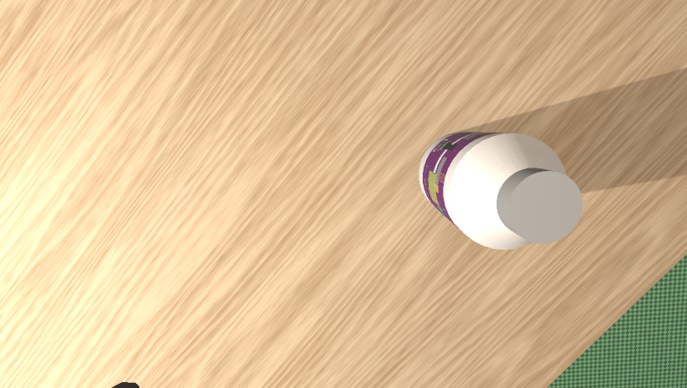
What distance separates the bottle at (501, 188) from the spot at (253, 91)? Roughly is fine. 180 millimeters
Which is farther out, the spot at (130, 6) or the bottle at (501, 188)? the spot at (130, 6)
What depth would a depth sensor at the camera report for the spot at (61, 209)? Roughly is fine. 289 millimeters
